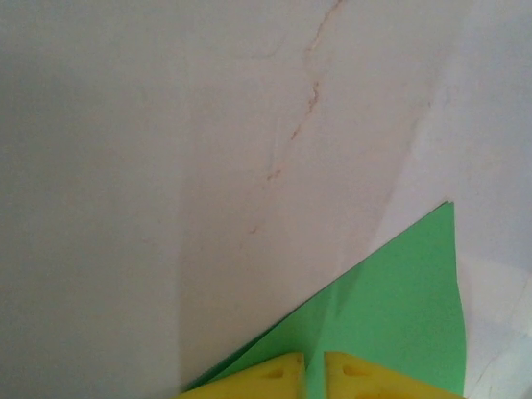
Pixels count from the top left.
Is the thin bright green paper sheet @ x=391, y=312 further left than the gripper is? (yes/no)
no
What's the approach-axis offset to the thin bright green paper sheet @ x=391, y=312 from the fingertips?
approx. 0.023 meters
